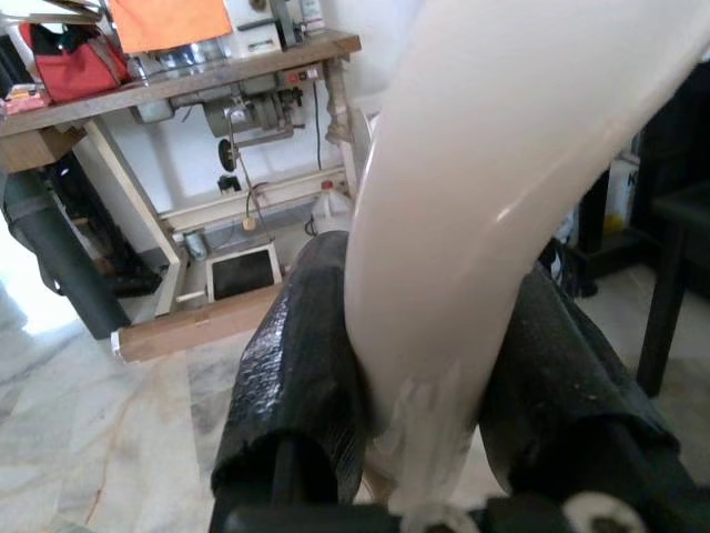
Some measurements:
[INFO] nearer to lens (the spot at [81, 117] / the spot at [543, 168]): spot at [543, 168]
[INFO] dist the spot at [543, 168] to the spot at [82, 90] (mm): 1336
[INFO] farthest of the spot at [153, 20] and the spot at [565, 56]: spot at [153, 20]
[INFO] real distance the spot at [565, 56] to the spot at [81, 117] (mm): 1266
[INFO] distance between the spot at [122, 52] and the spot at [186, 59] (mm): 165
